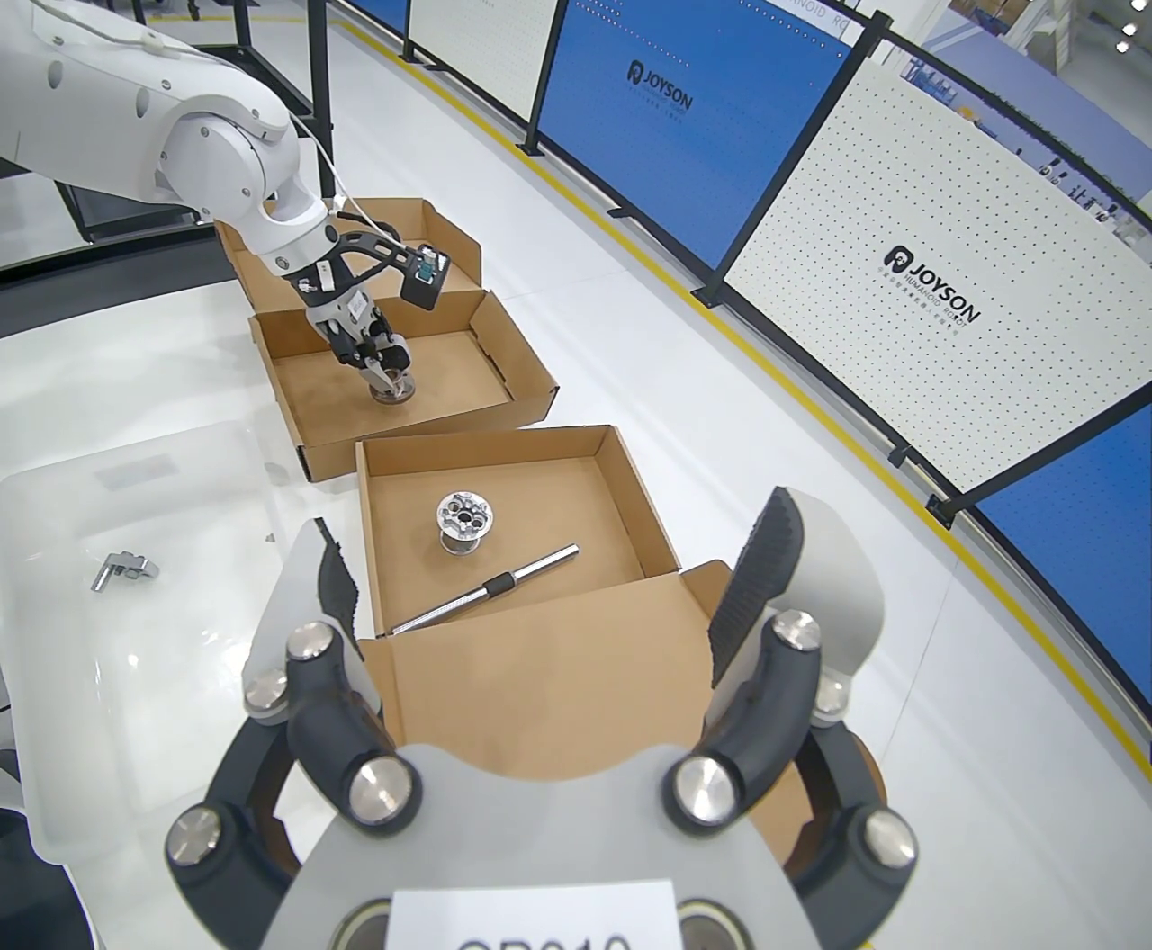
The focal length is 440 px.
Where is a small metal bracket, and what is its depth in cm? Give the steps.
Position in the image: (124, 569)
Edge pixels: (97, 575), (150, 560)
Size in the image = sqrt((150 - 97)^2 + (575 - 560)^2) = 55 px
Actual size ≈ 4.6 cm
Distance = focal length * actual size / size in the image = 440 * 4.6 / 55 = 36.8 cm
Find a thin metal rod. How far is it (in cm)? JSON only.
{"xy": [490, 587], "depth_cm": 45.3}
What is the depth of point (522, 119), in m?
2.203
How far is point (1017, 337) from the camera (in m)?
1.304
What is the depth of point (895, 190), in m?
1.392
